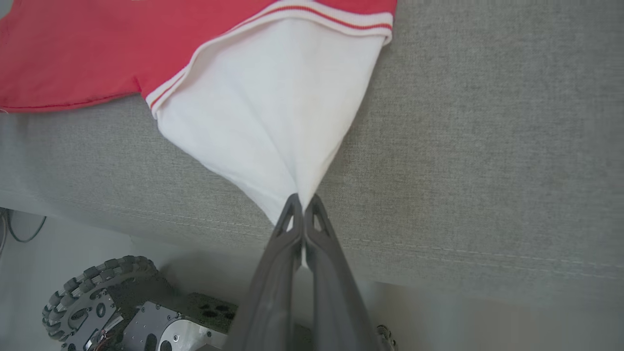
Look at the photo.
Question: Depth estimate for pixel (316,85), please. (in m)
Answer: 0.123 m

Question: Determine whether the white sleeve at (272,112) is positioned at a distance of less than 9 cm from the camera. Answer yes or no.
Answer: no

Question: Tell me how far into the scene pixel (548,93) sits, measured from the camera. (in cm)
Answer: 10.8 cm

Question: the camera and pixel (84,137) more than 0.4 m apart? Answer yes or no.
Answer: no

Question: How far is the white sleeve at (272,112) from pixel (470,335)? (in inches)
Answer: 17.6 in

